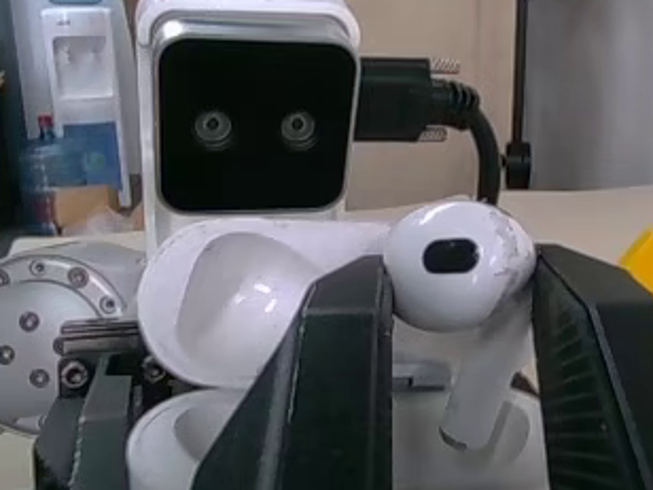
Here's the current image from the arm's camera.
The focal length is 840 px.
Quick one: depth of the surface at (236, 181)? 16.8 centimetres or so.
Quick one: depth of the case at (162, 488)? 11.4 centimetres or so.
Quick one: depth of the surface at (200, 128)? 16.2 centimetres or so.
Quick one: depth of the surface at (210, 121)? 16.2 centimetres or so.
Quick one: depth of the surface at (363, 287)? 8.4 centimetres or so.
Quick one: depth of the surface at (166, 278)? 13.2 centimetres or so.
